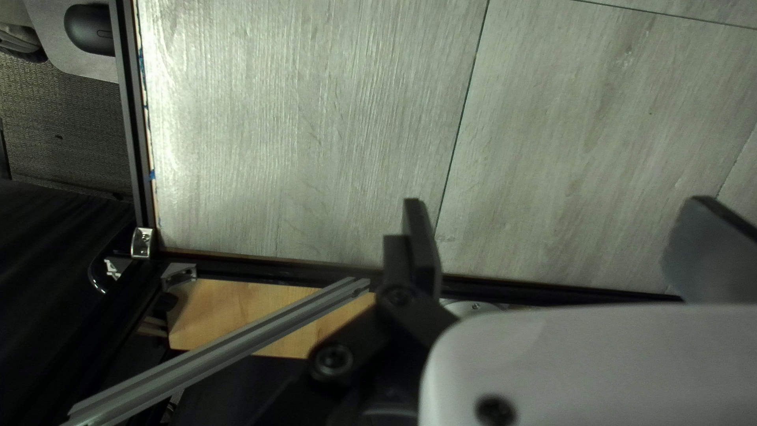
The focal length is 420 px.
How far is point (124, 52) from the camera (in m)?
0.388
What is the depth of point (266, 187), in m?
0.454
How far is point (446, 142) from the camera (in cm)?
43.6
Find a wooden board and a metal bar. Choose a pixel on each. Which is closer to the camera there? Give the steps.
Wooden board: at (611, 114), depth ≈ 42.7 cm
Metal bar: at (179, 376), depth ≈ 34.9 cm
Compare the depths: 34.9 < 42.7
Closer to the camera: metal bar
